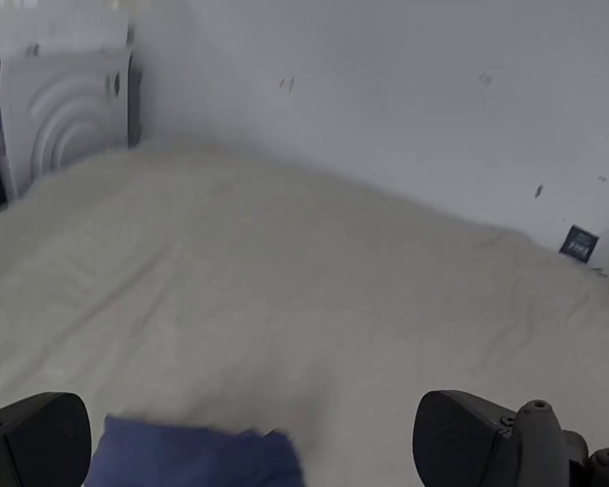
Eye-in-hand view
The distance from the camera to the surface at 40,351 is 11.9 in.
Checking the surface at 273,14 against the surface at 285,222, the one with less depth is the surface at 285,222.
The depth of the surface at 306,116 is 41.2 in.
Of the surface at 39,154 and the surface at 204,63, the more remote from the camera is the surface at 204,63.
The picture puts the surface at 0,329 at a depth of 11.8 in.
